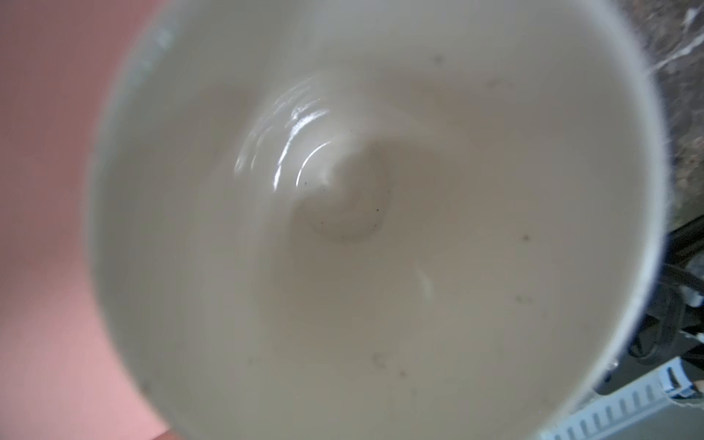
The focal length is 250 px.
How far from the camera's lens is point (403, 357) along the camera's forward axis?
0.084 m

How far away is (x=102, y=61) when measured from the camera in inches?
4.39

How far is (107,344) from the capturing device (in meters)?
0.139

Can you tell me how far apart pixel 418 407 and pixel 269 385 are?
0.049 meters

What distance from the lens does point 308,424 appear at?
74mm

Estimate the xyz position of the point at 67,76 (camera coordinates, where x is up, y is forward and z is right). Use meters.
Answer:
(0.061, 0.112, -0.127)

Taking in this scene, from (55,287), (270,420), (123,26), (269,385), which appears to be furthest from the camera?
(55,287)

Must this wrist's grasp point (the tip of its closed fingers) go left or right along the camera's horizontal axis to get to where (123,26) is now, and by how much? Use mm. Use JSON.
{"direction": "left", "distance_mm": 99}

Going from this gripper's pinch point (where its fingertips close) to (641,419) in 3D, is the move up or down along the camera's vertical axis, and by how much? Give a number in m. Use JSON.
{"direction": "down", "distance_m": 0.096}

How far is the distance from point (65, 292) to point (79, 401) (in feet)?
0.215

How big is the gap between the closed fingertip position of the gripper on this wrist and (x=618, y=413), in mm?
247

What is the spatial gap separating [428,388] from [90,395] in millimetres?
195

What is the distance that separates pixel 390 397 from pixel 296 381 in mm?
29

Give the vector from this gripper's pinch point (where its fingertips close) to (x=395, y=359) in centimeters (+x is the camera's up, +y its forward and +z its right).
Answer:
(0.6, -0.9, 1.7)

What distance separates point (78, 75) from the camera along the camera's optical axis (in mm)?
112

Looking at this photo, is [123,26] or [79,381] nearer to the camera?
[123,26]

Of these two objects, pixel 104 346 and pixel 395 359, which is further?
pixel 104 346

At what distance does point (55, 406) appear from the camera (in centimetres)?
14.4

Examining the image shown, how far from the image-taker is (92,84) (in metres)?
0.113

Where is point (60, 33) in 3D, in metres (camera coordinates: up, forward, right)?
(0.076, 0.108, -0.126)

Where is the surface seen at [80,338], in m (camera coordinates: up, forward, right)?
(-0.061, 0.137, -0.149)

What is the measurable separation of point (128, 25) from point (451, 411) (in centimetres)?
18.5

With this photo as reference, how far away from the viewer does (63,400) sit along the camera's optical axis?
0.143m

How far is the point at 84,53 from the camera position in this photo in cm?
11.0

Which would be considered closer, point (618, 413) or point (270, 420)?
point (270, 420)

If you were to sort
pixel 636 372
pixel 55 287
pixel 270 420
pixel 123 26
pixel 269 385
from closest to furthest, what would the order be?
pixel 270 420 → pixel 269 385 → pixel 123 26 → pixel 55 287 → pixel 636 372

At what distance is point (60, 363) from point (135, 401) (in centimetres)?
4.4
